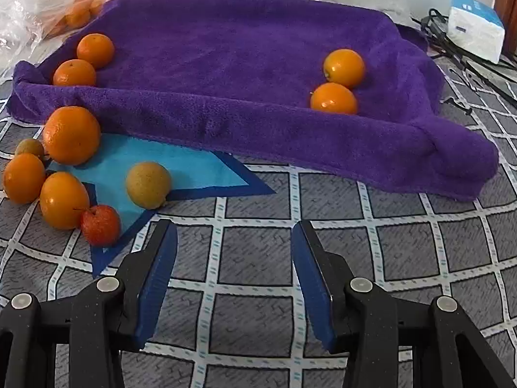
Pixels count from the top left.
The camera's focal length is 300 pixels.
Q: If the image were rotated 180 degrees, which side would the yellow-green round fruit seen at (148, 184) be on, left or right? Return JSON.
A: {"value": "right"}
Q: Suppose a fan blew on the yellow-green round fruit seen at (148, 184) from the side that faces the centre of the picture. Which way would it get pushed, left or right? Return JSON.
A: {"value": "left"}
